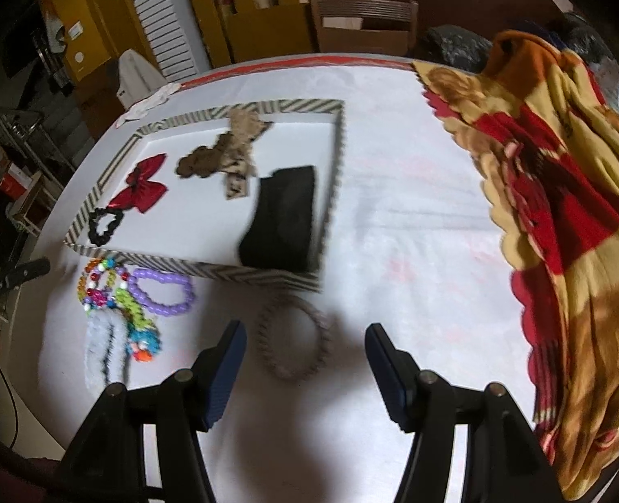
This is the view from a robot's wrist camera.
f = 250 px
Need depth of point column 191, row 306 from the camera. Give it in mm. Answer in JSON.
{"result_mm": 186}

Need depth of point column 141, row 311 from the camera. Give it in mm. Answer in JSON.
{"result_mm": 184}

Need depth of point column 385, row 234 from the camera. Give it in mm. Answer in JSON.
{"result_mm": 205}

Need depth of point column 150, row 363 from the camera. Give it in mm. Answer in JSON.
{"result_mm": 164}

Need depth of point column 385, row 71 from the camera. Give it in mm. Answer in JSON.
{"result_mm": 389}

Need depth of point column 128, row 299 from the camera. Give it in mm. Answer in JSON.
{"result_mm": 184}

